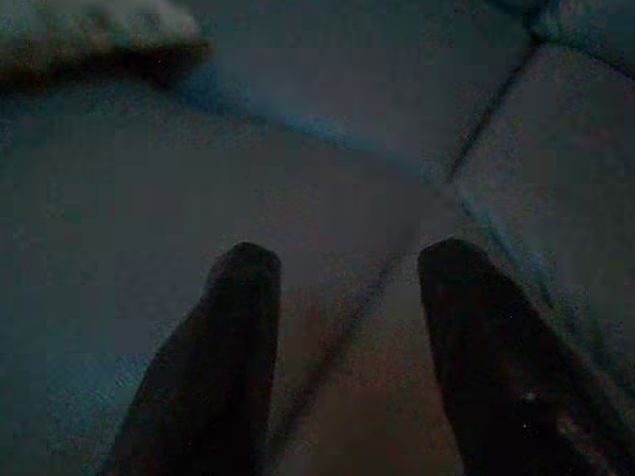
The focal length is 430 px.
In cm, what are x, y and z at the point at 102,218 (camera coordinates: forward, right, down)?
(15.9, -8.0, -0.7)

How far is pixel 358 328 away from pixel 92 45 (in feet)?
0.594

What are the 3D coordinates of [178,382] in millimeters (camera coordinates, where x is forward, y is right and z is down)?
(61, -19, 20)

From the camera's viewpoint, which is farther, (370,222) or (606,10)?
(606,10)

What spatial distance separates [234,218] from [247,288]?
0.344 ft

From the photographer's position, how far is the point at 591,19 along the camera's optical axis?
38.9 centimetres

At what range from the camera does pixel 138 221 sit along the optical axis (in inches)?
6.41

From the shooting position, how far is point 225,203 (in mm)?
181

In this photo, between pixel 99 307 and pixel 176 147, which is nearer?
pixel 99 307

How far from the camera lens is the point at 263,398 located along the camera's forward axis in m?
0.075

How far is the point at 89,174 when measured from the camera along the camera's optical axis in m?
0.170

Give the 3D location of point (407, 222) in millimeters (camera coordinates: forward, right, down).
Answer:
(206, 43, -8)

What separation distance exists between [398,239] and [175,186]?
3.97 inches

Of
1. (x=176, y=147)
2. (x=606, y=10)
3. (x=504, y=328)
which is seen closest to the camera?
(x=504, y=328)

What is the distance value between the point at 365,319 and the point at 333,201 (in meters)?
0.060

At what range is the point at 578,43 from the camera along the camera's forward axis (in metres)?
0.391

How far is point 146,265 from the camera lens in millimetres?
154

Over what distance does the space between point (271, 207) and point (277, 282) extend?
91 mm

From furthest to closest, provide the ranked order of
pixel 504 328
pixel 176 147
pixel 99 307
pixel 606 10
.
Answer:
pixel 606 10
pixel 176 147
pixel 99 307
pixel 504 328

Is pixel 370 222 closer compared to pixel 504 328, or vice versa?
pixel 504 328

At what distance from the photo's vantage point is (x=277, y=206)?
0.618ft

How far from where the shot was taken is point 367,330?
6.39 inches

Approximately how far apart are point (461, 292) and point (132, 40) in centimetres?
21.4
